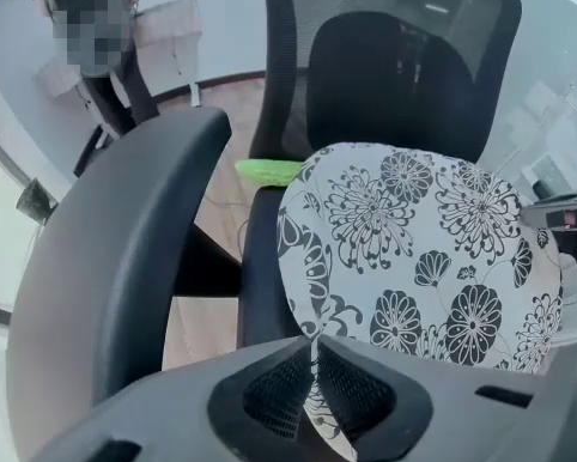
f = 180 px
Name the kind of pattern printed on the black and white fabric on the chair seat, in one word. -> Floral
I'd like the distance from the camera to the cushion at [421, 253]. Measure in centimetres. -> 17.0
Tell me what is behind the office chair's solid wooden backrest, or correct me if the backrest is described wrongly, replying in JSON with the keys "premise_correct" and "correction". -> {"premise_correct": false, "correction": "The office chair's backrest is dark mesh, not solid wood."}
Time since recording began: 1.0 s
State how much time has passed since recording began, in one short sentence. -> 1.0 s has passed since recording began.
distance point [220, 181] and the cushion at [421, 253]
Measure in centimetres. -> 94.2
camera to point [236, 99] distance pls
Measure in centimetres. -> 140.5
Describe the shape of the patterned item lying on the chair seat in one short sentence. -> It is roughly round.
